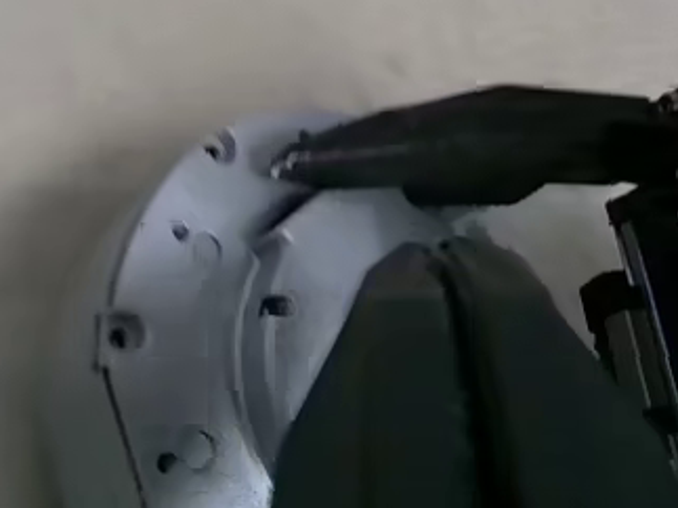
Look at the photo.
depth from camera for pixel (3, 345)
Use cm.
14.3 centimeters
At what distance from the camera does pixel (168, 59) appear, in cm?
18.9 centimeters
How far from the camera would you say pixel (534, 103) is, in cm?
14.9 centimeters
how far is pixel (3, 345) from pixel (168, 59) in real life
Use cm.
7.8 centimeters
Which one is closer up, pixel (288, 452) or pixel (420, 127)?
Pixel (288, 452)
